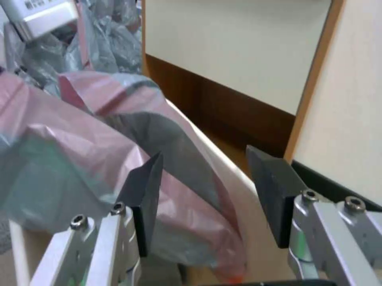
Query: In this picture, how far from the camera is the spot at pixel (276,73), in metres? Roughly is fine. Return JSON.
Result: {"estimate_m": 0.33}
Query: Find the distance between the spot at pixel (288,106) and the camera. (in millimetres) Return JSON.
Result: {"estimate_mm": 339}
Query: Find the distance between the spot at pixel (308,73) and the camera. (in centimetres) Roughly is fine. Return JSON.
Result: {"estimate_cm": 31}
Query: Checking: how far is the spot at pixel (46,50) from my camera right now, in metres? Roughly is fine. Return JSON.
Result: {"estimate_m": 0.65}
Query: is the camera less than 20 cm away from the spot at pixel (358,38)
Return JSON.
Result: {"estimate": false}
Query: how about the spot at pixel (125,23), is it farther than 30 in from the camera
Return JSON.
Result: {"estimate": true}
